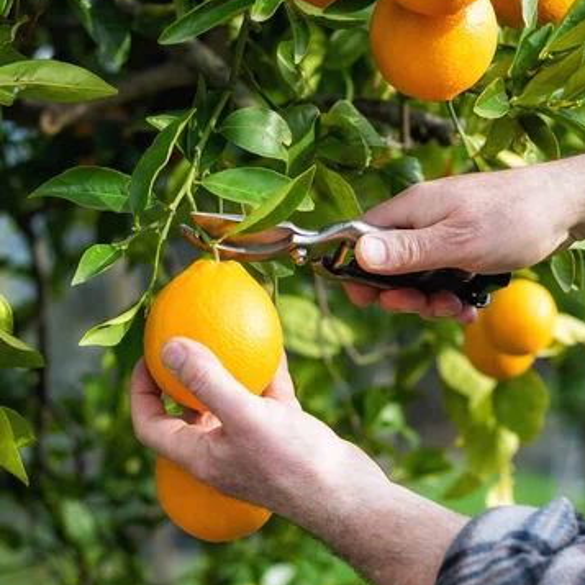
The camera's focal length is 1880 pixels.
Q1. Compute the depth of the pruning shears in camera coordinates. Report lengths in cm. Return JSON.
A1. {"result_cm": 115.0}

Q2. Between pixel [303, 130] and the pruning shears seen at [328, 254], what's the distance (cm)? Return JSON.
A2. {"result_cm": 7.7}

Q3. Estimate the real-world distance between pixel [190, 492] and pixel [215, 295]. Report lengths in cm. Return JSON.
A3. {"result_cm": 12.8}

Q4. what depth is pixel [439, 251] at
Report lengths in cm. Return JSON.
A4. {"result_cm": 112.9}

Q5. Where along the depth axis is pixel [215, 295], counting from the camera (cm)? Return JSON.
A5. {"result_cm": 103.5}

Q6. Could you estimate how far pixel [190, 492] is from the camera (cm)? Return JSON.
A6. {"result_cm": 108.6}

